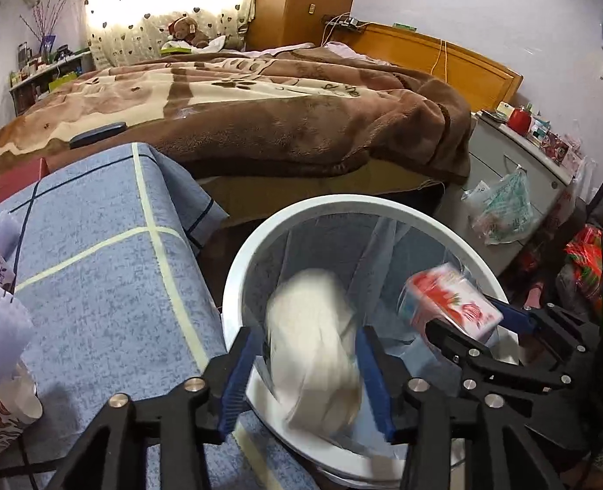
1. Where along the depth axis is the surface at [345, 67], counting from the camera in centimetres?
~83cm
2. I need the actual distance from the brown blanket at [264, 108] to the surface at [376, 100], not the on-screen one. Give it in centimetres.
~36cm
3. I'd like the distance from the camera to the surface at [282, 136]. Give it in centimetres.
~52cm
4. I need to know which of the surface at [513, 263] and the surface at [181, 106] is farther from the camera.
the surface at [513, 263]
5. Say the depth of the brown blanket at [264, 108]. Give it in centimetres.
~51cm
